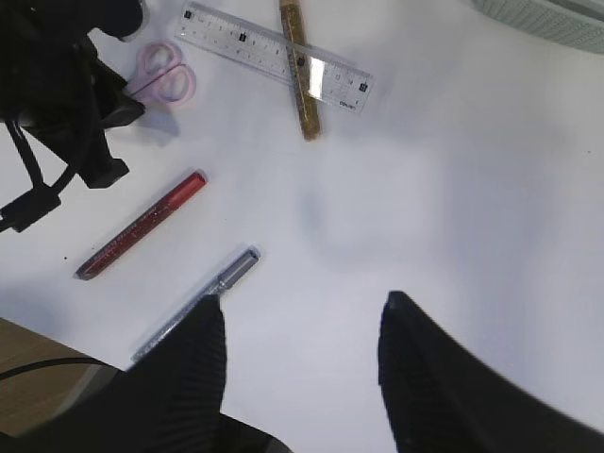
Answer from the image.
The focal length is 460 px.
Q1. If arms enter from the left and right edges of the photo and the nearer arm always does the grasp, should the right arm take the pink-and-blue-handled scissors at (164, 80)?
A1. no

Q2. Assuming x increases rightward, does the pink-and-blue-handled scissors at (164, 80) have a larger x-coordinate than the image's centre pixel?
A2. no

